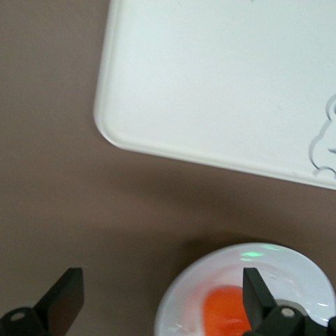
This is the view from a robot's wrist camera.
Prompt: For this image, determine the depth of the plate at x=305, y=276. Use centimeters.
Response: Roughly 31.5 cm.

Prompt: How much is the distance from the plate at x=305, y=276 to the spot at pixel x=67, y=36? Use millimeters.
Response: I'd say 380 mm.

